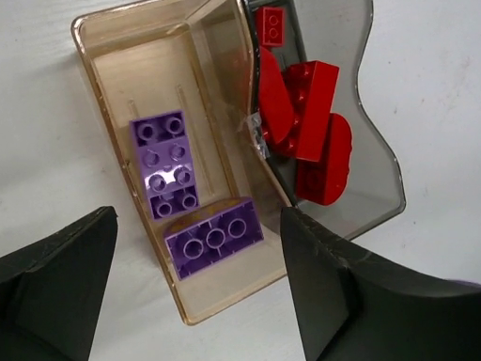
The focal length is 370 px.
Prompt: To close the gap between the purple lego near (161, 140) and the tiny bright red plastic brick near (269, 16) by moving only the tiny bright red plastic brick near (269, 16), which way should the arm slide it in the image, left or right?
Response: left

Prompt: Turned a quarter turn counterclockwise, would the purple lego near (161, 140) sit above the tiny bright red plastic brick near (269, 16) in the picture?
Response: no

